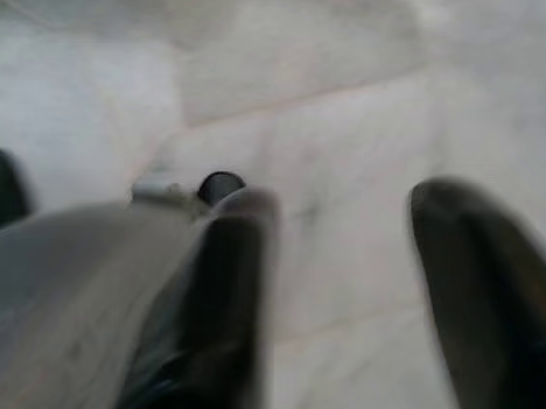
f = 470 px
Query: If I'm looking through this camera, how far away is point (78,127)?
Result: About 23.6 inches
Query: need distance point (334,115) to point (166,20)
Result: About 9.8 inches
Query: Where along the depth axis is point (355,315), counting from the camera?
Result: About 26.6 inches
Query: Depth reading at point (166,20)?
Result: About 23.5 inches
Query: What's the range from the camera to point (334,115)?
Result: About 25.1 inches
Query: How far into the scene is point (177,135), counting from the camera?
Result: About 24.2 inches
